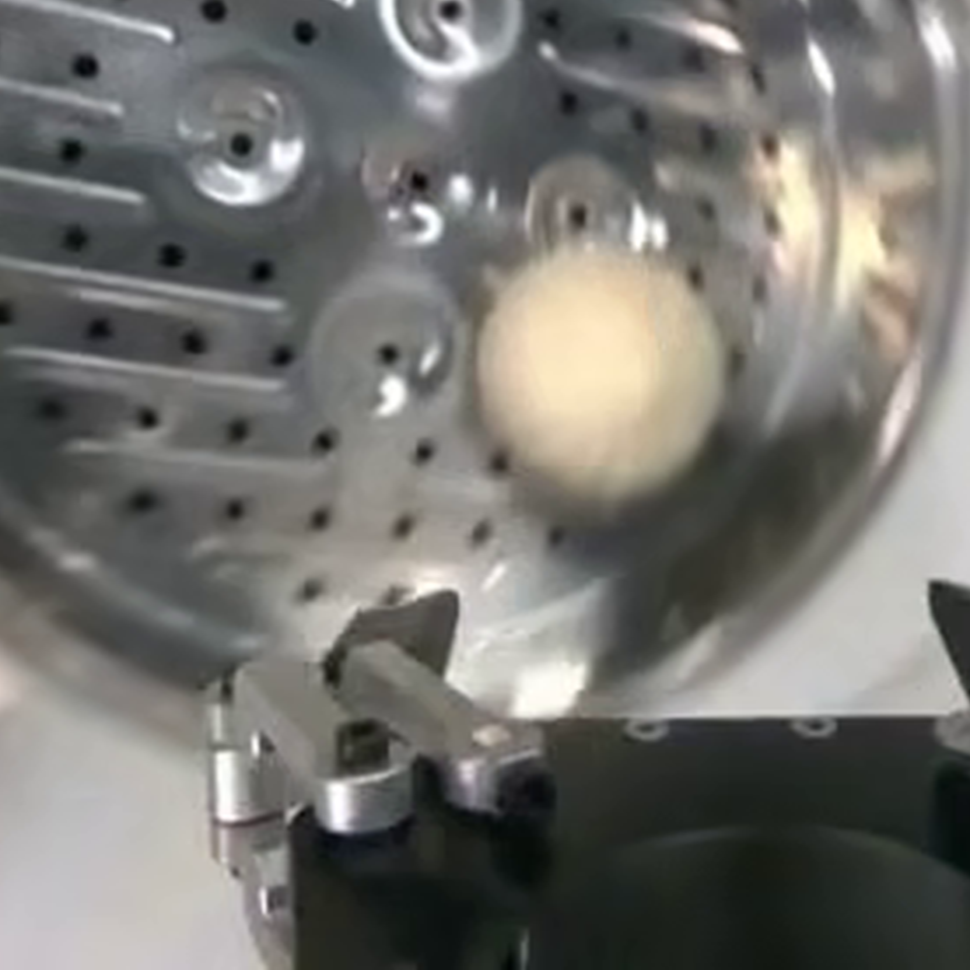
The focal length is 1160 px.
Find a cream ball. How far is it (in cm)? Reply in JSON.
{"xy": [597, 372], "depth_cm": 31.9}
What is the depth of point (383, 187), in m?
0.336
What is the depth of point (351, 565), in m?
0.346
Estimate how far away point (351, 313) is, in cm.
33.8
